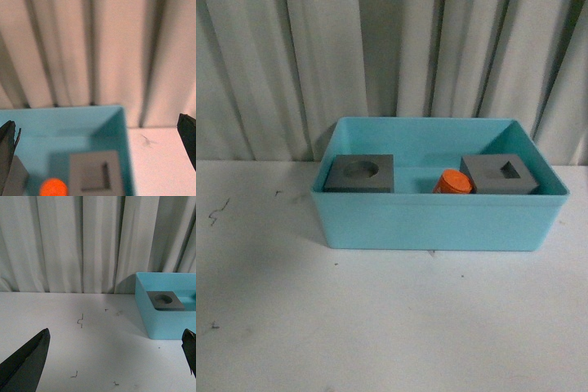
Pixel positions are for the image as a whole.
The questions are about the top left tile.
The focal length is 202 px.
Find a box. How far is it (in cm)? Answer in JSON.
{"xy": [77, 123], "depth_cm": 46.7}
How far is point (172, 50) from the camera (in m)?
0.324
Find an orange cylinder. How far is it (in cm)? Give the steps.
Position in the image: (53, 188)
Edge pixels: (40, 186), (66, 186)
Span in the image = 66 - 40 = 26 px
Real span ≈ 4.5 cm
Depth = focal length * real span / span in the image = 202 * 4.5 / 26 = 35.0 cm
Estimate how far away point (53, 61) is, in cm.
37.1
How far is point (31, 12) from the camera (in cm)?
32.5
